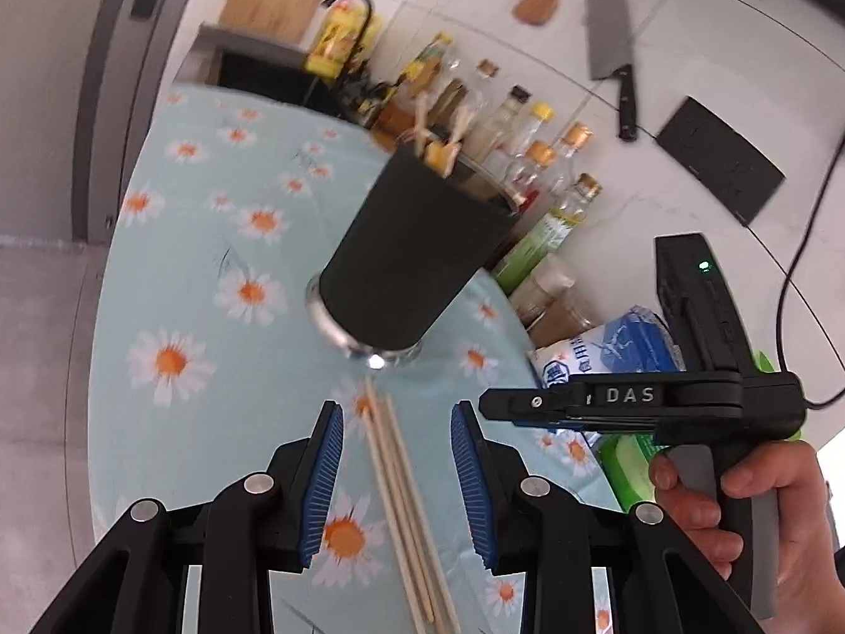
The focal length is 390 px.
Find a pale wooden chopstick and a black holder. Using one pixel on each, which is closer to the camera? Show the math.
Pale wooden chopstick: at (399, 436), depth ≈ 28.9 cm
Black holder: at (420, 235), depth ≈ 25.6 cm
Compare the depths: 25.6 < 28.9
Closer to the camera: black holder
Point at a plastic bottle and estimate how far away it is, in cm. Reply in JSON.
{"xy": [566, 213], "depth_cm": 46.8}
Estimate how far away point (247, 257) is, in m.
0.34
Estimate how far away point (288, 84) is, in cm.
93.8
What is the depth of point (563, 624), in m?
0.04
